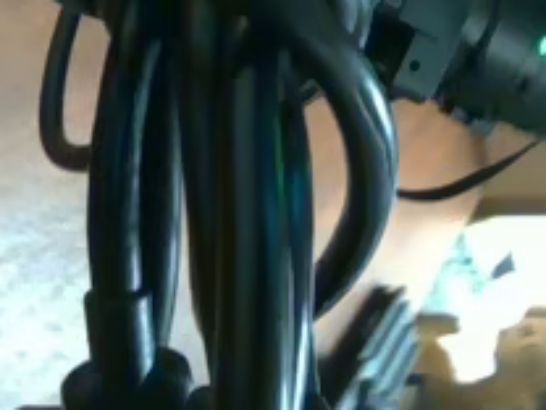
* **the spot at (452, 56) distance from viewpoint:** 26.1 cm.
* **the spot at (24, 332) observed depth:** 36.6 cm.
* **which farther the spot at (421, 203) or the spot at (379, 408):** The spot at (421, 203).
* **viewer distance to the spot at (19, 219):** 36.3 cm.
